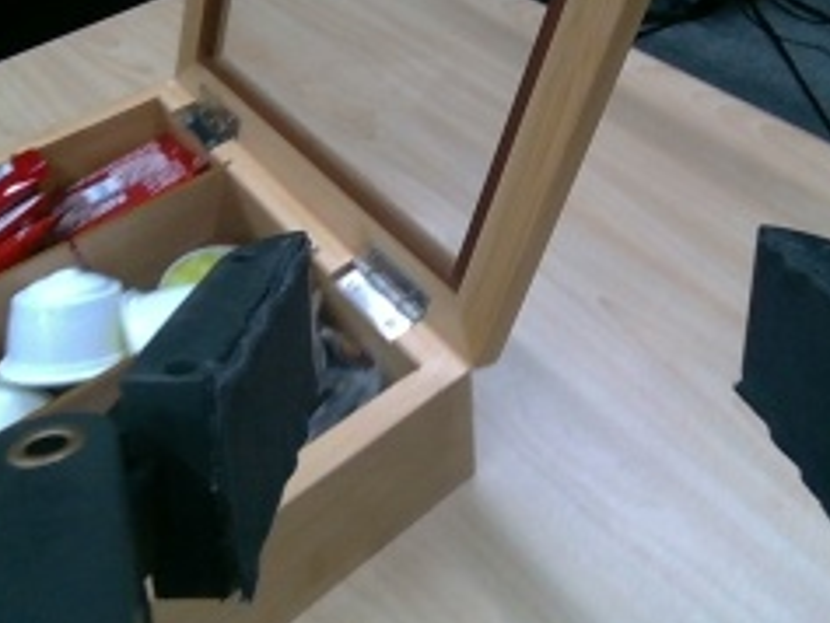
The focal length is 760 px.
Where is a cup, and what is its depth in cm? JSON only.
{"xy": [64, 337], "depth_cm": 27.2}
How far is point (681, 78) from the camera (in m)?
0.488
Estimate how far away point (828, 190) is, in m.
0.414
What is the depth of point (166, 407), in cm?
6.7
